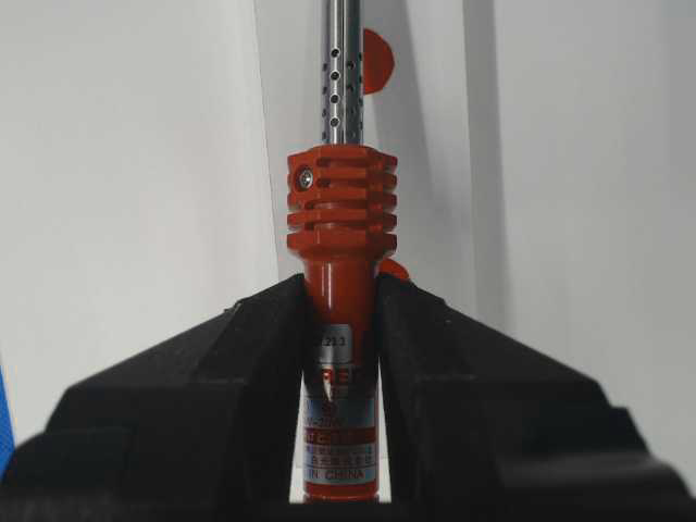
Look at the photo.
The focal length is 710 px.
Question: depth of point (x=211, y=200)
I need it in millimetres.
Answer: 201 mm.

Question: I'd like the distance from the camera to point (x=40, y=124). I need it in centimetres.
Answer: 19.6 cm.

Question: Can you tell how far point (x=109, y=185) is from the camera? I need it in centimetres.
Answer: 19.9 cm.

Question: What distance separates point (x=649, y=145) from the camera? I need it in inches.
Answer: 8.2 in.

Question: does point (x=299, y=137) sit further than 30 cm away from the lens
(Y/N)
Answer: N.

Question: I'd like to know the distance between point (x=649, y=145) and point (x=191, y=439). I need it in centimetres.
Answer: 18.1 cm.

